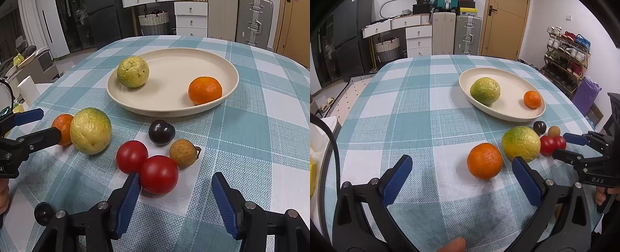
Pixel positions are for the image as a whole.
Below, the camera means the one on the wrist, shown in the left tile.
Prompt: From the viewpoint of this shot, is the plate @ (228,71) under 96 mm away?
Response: No

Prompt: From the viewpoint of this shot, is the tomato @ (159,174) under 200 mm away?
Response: Yes

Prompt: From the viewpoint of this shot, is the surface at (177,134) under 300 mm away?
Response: Yes

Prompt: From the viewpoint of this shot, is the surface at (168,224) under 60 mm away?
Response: No

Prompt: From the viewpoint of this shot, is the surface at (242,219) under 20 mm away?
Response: No

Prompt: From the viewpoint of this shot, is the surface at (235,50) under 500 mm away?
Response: Yes

